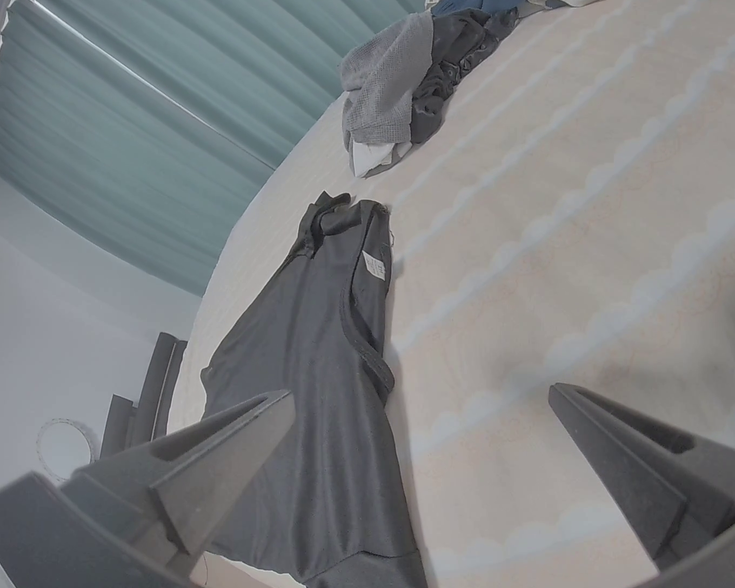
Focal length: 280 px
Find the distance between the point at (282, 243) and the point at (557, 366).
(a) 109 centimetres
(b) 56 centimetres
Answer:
b
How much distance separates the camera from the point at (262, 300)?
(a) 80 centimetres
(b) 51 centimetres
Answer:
b
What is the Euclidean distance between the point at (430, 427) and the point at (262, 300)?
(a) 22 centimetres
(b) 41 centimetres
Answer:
b
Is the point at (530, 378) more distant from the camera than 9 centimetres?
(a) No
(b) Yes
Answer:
b
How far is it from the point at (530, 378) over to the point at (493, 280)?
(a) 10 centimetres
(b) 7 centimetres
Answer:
b
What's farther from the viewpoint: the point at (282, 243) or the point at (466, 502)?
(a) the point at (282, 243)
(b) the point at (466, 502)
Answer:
a
